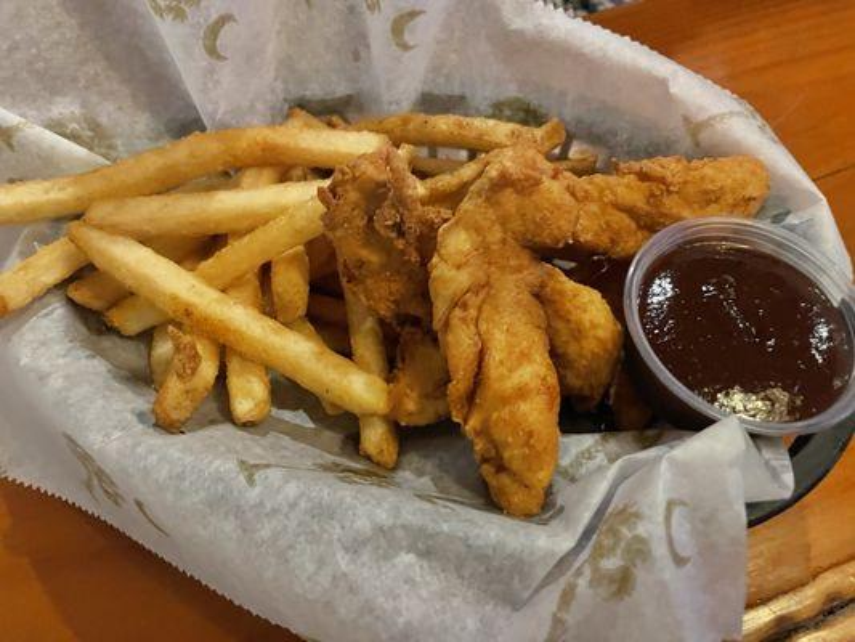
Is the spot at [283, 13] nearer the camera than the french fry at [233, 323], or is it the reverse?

The french fry at [233, 323]

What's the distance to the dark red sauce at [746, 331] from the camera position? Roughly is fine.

348 millimetres

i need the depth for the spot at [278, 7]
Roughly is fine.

415 millimetres

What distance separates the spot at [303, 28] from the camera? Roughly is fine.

422 millimetres

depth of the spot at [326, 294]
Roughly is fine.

404 millimetres

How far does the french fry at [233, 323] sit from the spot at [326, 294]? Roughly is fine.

54 millimetres

